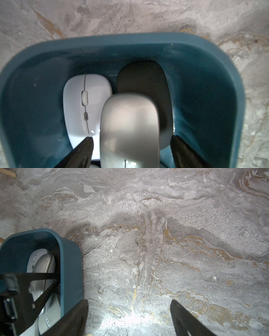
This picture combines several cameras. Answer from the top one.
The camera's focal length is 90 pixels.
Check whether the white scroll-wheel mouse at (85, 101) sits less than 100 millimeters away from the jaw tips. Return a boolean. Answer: true
